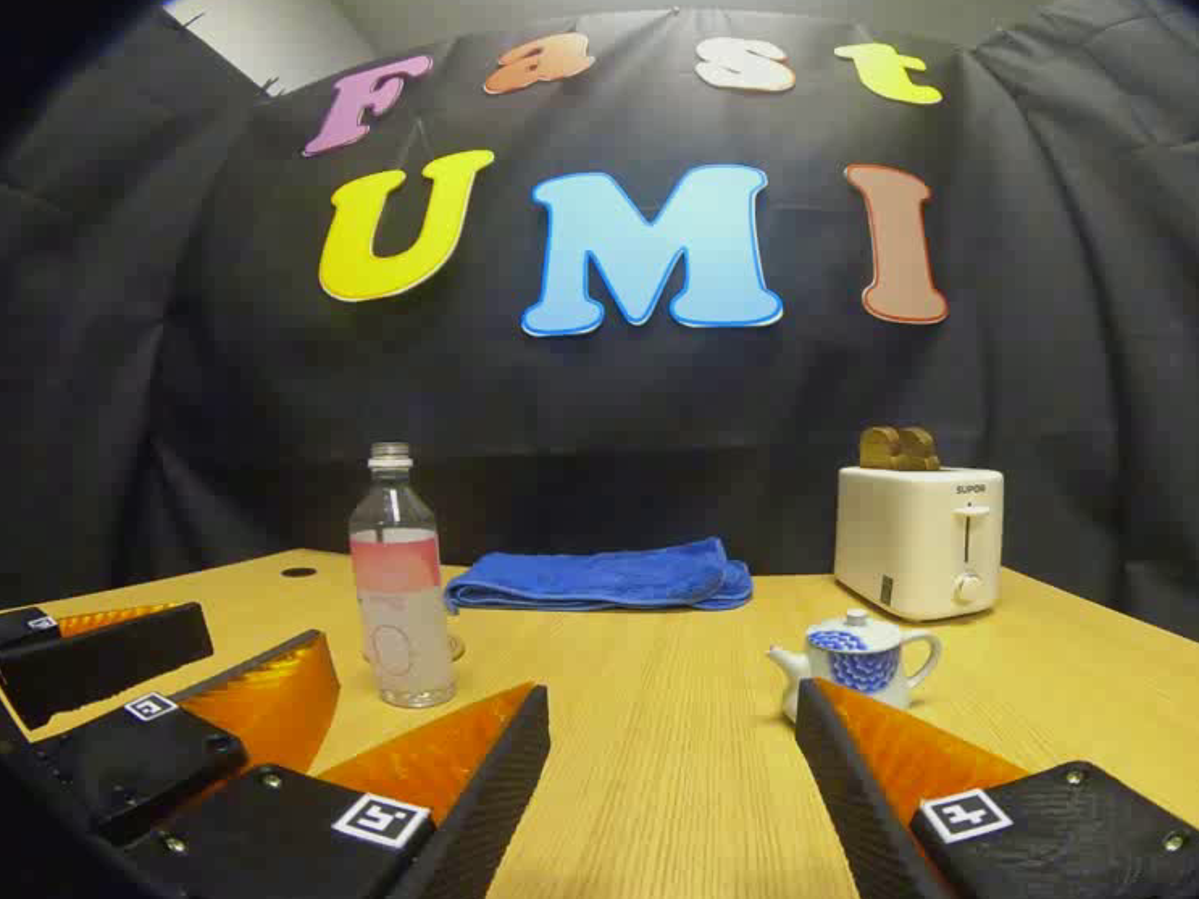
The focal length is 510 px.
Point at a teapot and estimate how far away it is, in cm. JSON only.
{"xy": [852, 662], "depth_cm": 25.5}
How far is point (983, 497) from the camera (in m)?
0.43
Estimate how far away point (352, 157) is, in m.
0.65
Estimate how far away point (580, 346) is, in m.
0.67
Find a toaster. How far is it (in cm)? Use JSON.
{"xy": [919, 538], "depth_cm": 44.6}
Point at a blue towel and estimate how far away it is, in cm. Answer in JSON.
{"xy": [599, 577], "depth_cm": 58.0}
